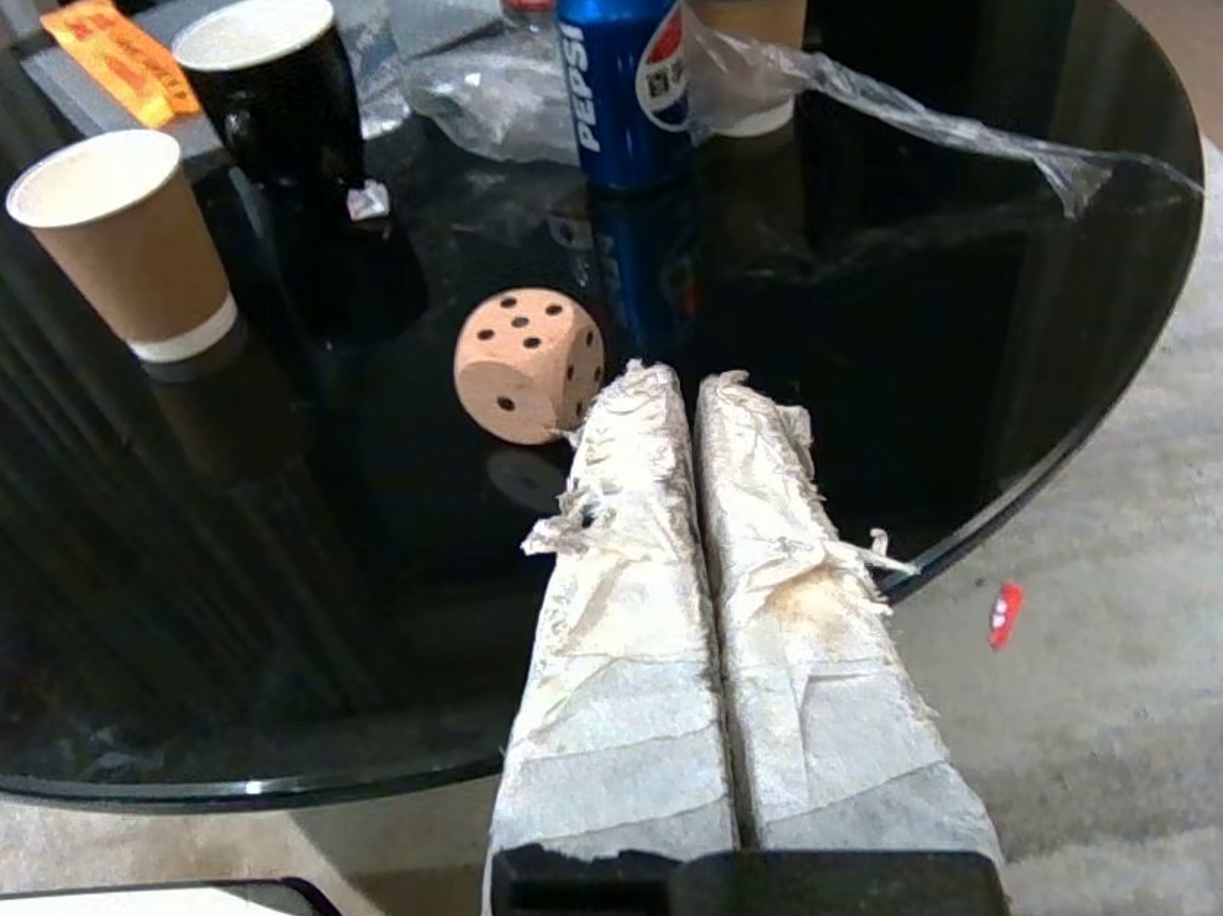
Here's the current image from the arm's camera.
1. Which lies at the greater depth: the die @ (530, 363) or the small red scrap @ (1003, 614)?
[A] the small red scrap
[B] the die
[A]
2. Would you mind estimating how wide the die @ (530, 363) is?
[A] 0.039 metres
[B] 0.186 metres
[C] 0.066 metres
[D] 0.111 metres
[C]
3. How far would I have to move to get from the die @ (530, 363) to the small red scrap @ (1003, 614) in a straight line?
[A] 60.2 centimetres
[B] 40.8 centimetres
[A]
